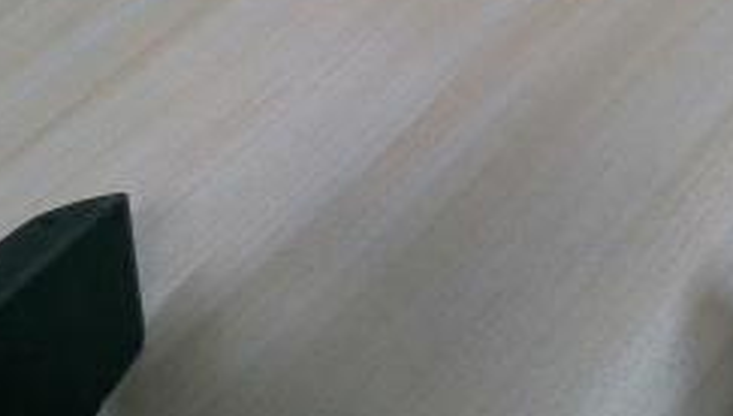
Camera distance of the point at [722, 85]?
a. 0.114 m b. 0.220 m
a
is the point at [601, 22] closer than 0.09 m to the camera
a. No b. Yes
a
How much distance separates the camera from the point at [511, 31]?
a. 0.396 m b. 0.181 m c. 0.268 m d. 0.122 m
d
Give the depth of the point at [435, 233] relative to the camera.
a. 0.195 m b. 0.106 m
b
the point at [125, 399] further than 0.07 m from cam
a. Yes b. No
a
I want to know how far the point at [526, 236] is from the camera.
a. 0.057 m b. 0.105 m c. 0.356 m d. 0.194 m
b
